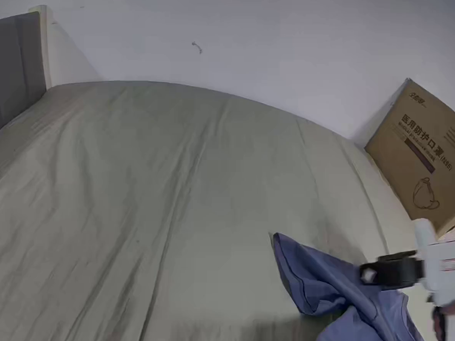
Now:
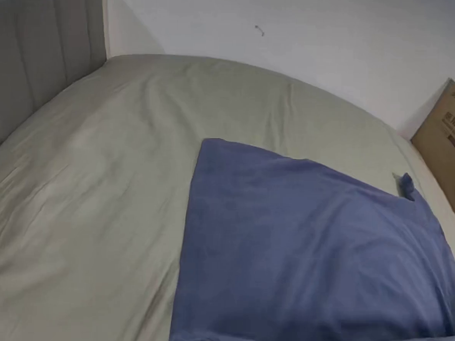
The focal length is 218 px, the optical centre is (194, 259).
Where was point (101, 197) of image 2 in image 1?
[3, 270]
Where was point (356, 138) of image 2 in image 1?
[291, 157]
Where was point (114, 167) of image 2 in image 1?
[15, 236]
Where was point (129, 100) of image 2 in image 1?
[45, 148]
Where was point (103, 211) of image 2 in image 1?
[3, 285]
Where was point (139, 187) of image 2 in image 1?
[31, 258]
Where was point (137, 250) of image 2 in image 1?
[26, 325]
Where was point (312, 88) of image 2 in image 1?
[252, 104]
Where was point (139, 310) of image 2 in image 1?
out of view
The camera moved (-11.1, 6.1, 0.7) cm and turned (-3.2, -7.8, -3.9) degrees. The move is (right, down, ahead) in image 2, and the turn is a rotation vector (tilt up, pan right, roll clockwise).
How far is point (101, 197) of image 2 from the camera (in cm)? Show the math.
Match in image 1: (3, 270)
Lens distortion: too large to triangulate
Depth ≈ 24.5 cm
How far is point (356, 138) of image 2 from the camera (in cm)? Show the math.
Match in image 1: (291, 157)
Lens distortion: too large to triangulate
Depth ≈ 42.2 cm
